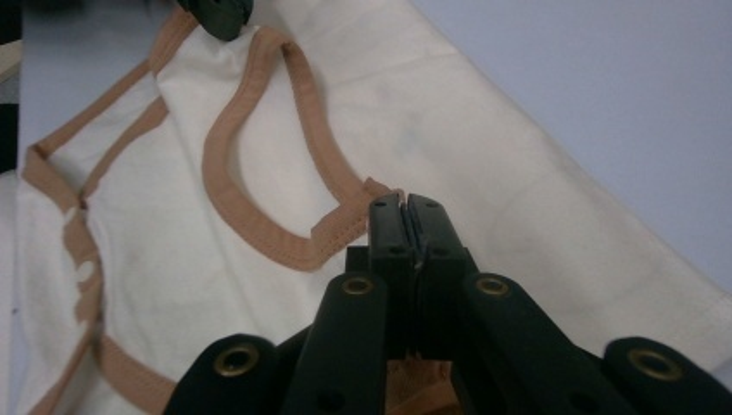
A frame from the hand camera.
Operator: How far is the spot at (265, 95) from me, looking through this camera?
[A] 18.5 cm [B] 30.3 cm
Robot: [A]
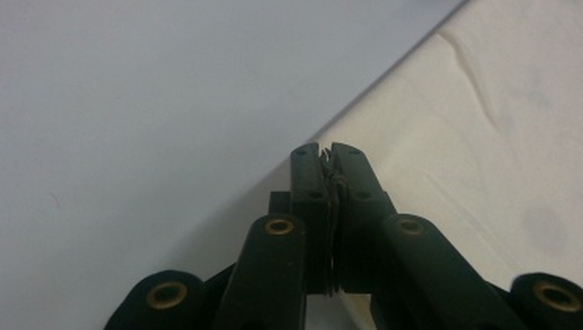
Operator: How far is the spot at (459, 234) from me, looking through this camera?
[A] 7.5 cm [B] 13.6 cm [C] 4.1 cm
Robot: [B]
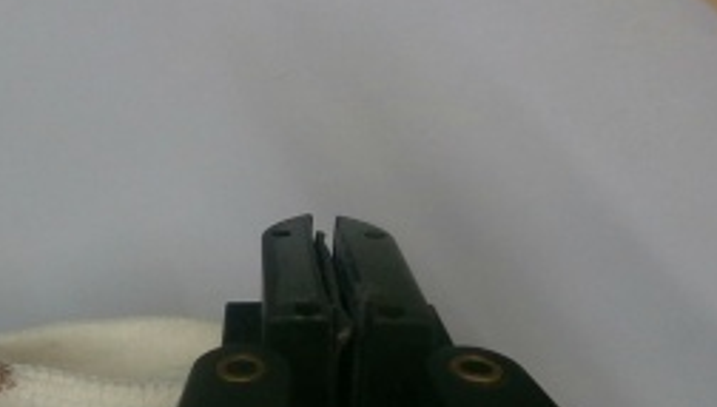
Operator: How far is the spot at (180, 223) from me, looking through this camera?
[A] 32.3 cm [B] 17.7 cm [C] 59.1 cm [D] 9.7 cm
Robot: [B]
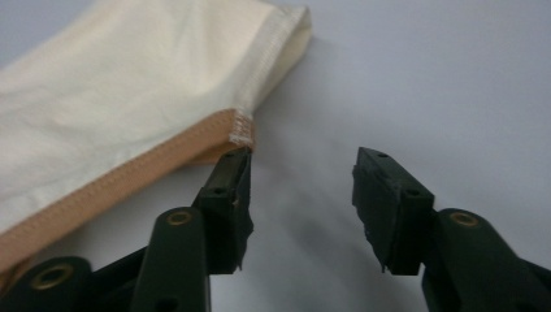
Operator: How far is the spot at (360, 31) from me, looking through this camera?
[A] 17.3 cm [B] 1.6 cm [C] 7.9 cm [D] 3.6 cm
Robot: [A]
